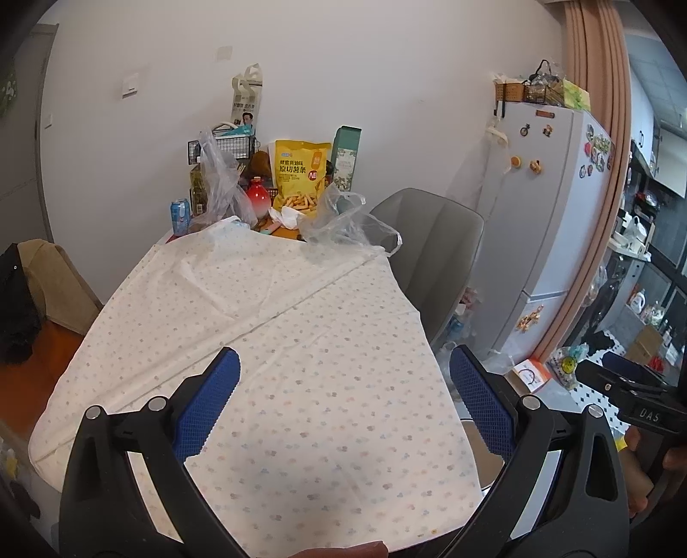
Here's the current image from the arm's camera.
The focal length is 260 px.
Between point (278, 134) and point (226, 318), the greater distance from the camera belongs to point (278, 134).
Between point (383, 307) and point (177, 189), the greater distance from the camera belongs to point (177, 189).
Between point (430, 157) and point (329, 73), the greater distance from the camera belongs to point (430, 157).
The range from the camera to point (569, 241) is 0.849m.
